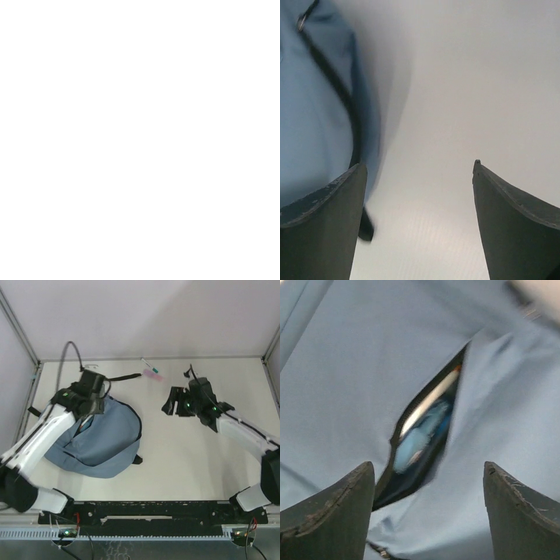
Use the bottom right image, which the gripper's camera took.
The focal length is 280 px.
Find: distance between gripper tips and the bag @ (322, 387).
16.9 cm.
